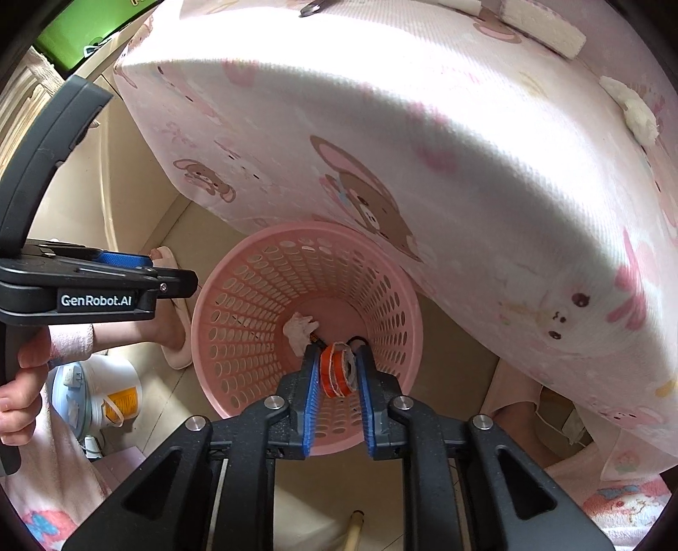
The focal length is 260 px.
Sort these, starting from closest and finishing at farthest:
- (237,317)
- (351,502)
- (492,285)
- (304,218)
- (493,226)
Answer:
1. (493,226)
2. (492,285)
3. (304,218)
4. (237,317)
5. (351,502)

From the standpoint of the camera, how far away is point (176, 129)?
0.187 meters

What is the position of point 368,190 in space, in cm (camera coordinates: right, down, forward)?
(1.1, -3.7, 9.5)

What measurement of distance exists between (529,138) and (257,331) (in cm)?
40.1

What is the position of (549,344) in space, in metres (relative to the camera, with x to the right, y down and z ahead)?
(0.096, 0.027, 0.087)

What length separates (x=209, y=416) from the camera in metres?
0.448

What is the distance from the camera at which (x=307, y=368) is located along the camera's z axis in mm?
101

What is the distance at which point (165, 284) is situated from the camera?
0.420ft

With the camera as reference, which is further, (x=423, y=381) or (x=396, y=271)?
(x=423, y=381)

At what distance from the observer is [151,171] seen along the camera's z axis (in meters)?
0.381

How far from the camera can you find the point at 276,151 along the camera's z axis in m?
0.117

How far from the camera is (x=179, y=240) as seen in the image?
0.527 meters

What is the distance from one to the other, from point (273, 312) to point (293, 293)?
47mm

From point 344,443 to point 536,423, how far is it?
1.240 feet

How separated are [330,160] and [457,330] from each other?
430mm

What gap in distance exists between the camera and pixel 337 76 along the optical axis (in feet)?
0.174

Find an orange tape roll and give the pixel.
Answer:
(336, 373)

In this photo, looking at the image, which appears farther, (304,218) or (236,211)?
(236,211)
